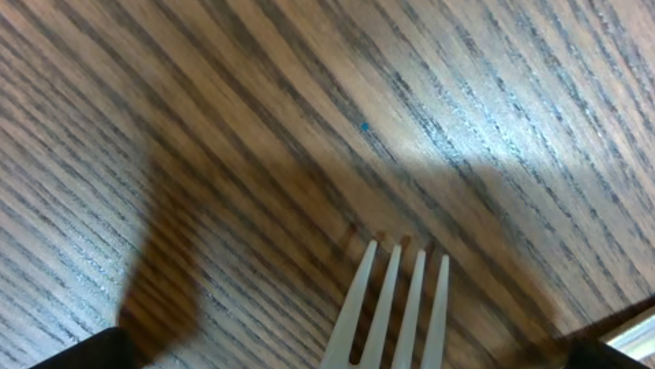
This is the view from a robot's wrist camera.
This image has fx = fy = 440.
Estimate how far from the lens pixel (x=494, y=170) is. (in cm)
Answer: around 8.7 cm
What is the distance between the camera and pixel (x=586, y=89) in cm?
Answer: around 8.2 cm
How far off is pixel (x=231, y=75) from pixel (x=204, y=194) in cm?
Answer: around 2.4 cm
Depth of pixel (x=214, y=263) from the viewer in cm?
Answer: around 9.2 cm
